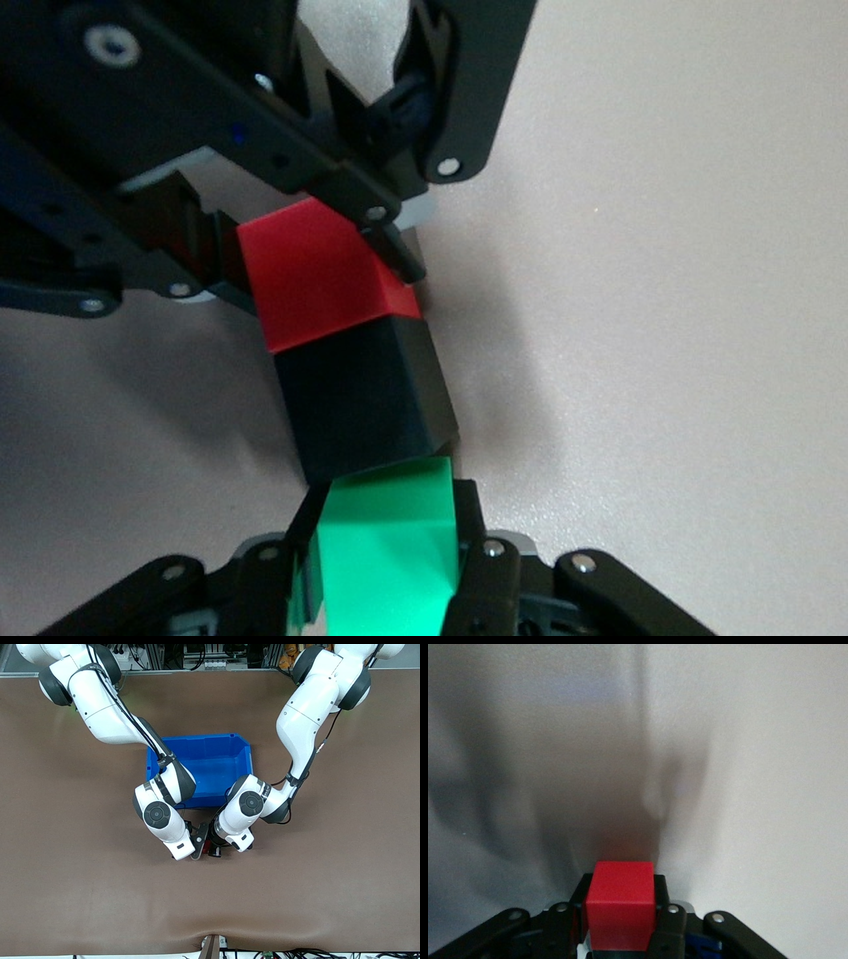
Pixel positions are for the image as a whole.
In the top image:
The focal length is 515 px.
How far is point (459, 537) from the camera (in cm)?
12.4
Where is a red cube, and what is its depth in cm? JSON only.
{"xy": [325, 270], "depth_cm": 13.1}
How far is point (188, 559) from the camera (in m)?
0.11
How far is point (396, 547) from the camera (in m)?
0.12
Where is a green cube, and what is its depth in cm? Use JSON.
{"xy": [388, 550], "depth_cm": 12.4}
